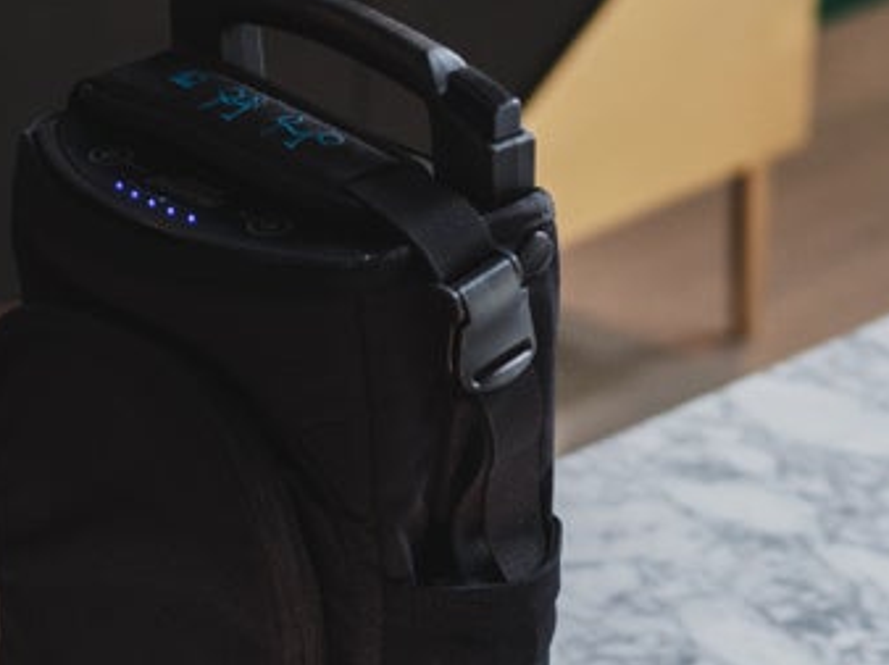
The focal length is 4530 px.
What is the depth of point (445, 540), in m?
1.591
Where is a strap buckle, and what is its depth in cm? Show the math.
Location: (490, 327)
Opposite edges: (482, 395), (498, 251)
Apparent span = sqrt((498 - 482)^2 + (395 - 251)^2) = 145 px
Actual span: about 5.0 cm
Depth = focal length * actual span / apparent span = 4530 * 5.0 / 145 = 156.2 cm
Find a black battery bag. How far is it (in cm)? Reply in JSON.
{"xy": [274, 513], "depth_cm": 156.8}
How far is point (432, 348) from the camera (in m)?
1.548
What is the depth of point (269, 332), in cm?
155.4
